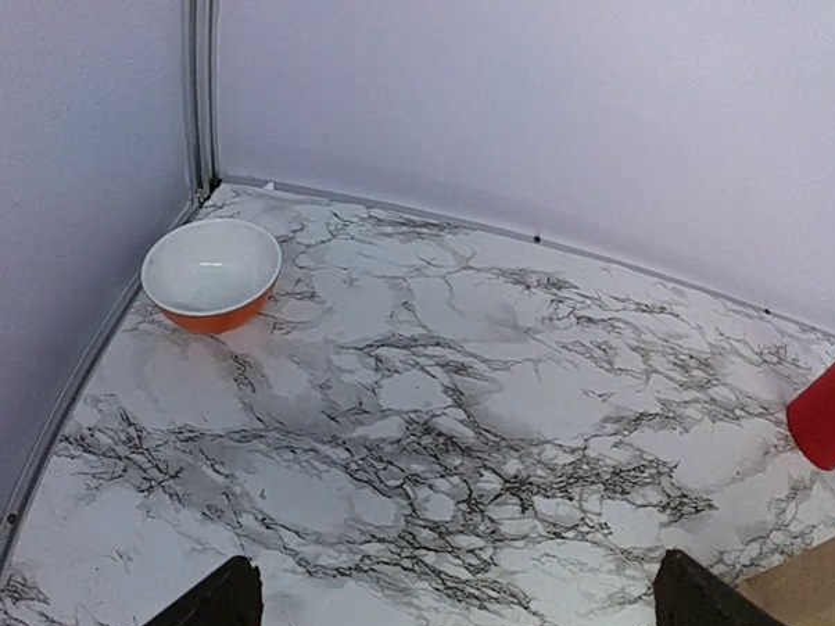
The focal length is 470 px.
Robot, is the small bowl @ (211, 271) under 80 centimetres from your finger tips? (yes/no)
yes
